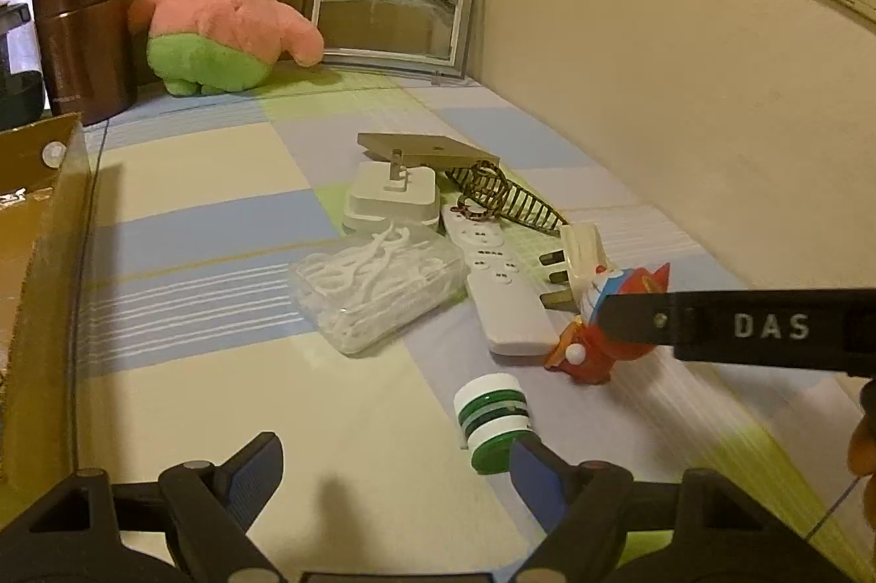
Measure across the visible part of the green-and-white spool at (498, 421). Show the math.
Actual size ≈ 2.8 cm
Edges: (463, 433), (528, 412)
Size in pixels = sqrt((528 - 463)^2 + (433 - 412)^2) = 68 px
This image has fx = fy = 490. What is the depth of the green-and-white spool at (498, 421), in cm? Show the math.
Distance from the camera = focal length * actual size / size in pixels = 490 * 2.8 / 68 = 20.2 cm
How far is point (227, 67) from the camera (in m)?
0.45
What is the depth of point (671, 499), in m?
0.08
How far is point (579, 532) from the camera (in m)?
0.07
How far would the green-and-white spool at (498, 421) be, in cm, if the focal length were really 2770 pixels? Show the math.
Distance from the camera = focal length * actual size / size in pixels = 2770 * 2.8 / 68 = 114.1 cm
